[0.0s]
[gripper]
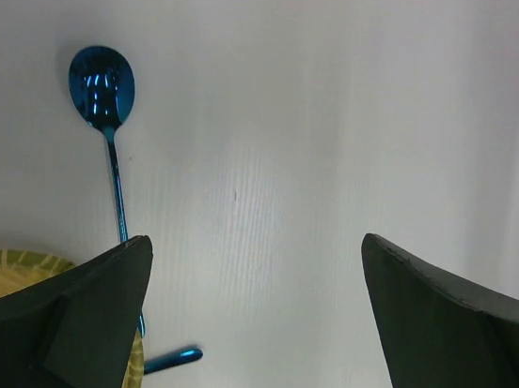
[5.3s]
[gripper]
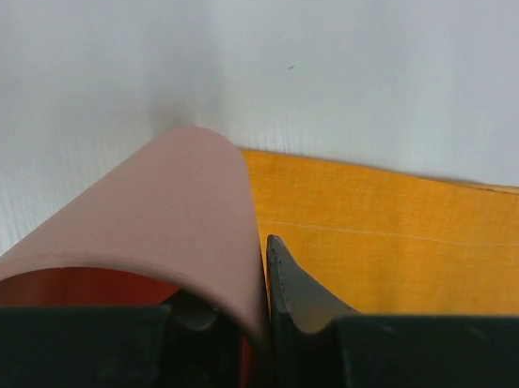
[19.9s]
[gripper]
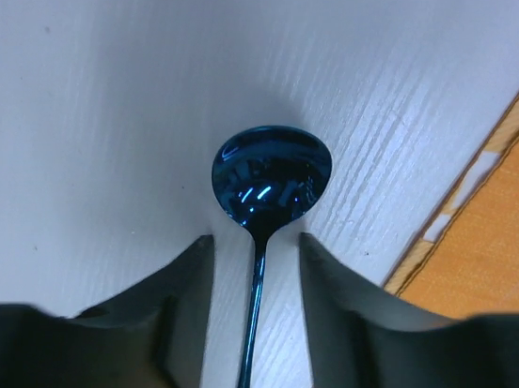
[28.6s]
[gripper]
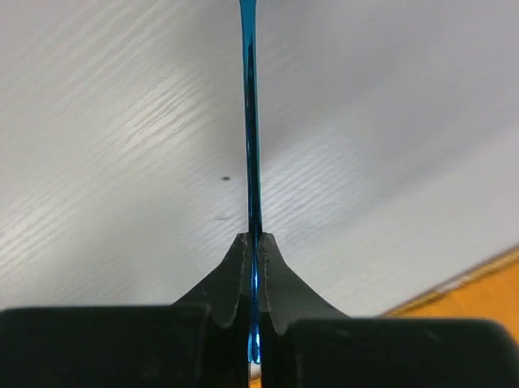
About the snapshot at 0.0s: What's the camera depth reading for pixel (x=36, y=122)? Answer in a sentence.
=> Seen from the camera, pixel (x=36, y=122) lies at a depth of 22.7 centimetres.
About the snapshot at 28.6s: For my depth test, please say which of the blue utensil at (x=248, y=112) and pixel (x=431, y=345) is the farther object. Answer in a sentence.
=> Between the blue utensil at (x=248, y=112) and pixel (x=431, y=345), the one lying at greater depth is the blue utensil at (x=248, y=112).
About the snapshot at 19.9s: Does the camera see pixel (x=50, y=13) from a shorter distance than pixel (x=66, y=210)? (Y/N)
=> Y.
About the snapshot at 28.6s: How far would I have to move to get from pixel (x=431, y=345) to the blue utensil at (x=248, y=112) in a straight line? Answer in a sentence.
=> Going straight from pixel (x=431, y=345) to the blue utensil at (x=248, y=112) covers 13.8 centimetres.
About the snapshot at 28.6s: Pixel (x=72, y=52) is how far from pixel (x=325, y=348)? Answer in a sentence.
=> distance from pixel (x=325, y=348) to pixel (x=72, y=52) is roughly 15.6 centimetres
